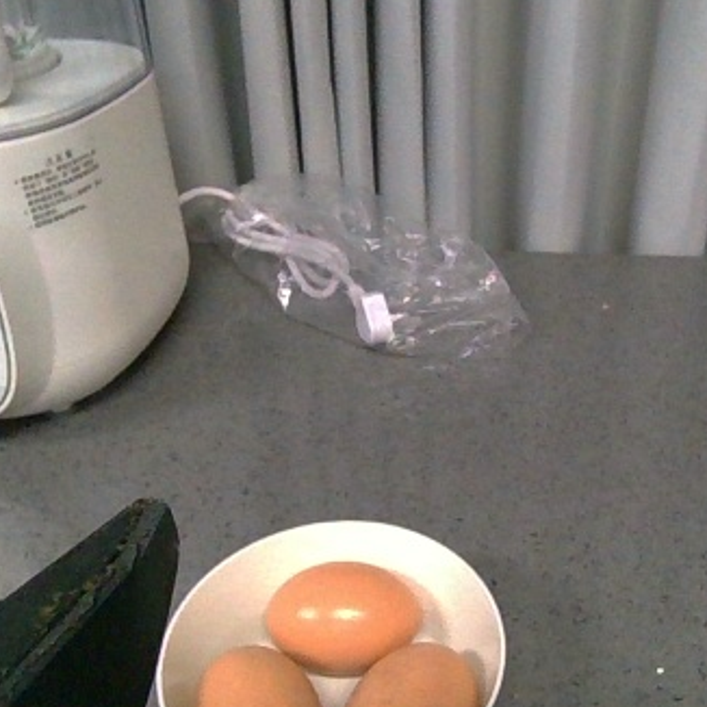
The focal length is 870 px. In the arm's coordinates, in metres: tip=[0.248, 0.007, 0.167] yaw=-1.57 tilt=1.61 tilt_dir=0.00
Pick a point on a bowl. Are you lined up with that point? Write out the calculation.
Bowl: pixel (215, 599)
Where the gripper would land if lowered straight down: below the picture
Offset right in the picture ≈ -0.097 m
Offset up in the picture ≈ 0.159 m
Picture right, in the arm's axes = (cos(yaw), sin(yaw)) = (cos(-1.57), sin(-1.57)) = (0.001, -1.000)
Picture up, in the arm's axes = (-sin(yaw), cos(yaw)) = (1.000, 0.001)
Move = offset right × picture right + offset up × picture up = -0.097 × (0.001, -1.000) + 0.159 × (1.000, 0.001) = (0.159, 0.097) m
Goal = tip + move = (0.248, 0.007) + (0.159, 0.097) = (0.407, 0.104) m
Length of the move = √(0.159² + 0.097²) = 0.186 m
Lined up (within 0.02 m)? 0.186 ≥ 0.02, so no
